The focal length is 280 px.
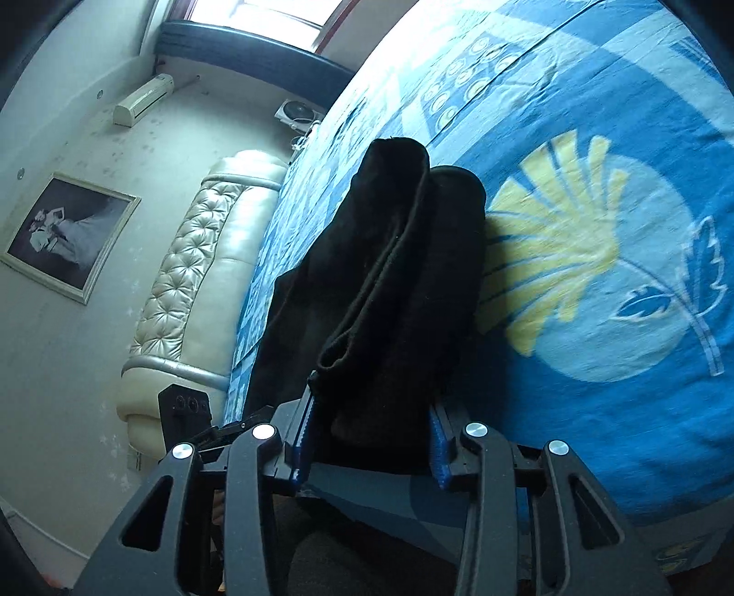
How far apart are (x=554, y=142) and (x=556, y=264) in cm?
7.5

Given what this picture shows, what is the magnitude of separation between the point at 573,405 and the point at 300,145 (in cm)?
218.7

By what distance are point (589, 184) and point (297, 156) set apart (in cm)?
199.6

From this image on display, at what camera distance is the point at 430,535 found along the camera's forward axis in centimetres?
11.1

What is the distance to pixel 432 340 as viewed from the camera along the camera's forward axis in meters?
0.107

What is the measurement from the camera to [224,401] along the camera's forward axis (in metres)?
1.063

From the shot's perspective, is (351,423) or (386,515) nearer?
(351,423)

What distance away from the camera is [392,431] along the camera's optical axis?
0.338ft

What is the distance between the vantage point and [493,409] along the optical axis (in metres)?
0.114

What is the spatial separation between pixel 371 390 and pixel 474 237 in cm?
8.0

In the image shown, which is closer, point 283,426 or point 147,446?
point 283,426

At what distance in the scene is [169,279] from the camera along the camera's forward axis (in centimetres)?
120.1

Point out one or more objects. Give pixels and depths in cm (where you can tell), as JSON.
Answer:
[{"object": "pants", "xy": [395, 283], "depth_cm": 11.2}, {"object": "air conditioner", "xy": [145, 99]}, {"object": "bed cover", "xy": [619, 274]}, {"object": "padded cream headboard", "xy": [193, 274], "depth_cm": 125.4}]

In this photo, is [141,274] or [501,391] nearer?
[501,391]

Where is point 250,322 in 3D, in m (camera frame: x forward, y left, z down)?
(0.977, 0.448, 0.053)

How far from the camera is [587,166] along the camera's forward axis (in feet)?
0.306

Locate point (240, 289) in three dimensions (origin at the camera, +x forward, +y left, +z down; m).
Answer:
(1.299, 0.654, -0.090)

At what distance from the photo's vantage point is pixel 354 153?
453mm
